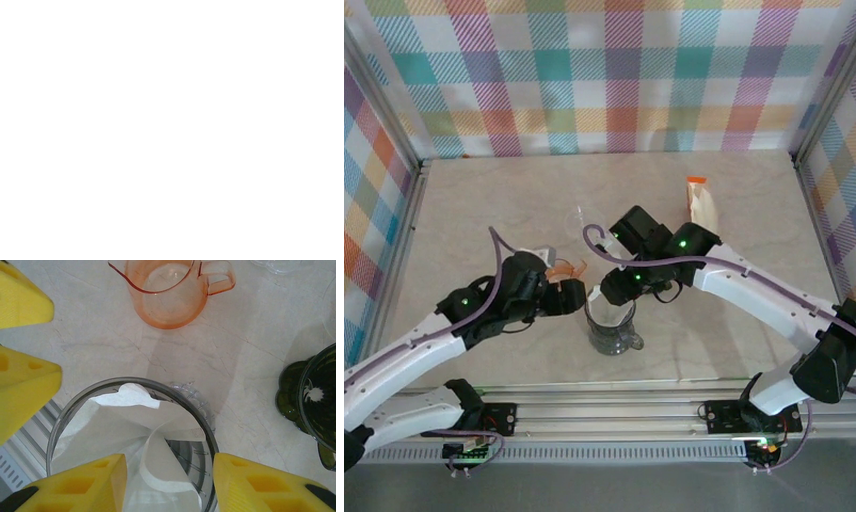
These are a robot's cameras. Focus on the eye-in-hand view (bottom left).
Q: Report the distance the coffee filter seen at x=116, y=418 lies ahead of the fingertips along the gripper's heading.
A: Around 2.8 cm
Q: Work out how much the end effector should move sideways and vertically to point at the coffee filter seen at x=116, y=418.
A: 2.9 cm left, 0.5 cm up
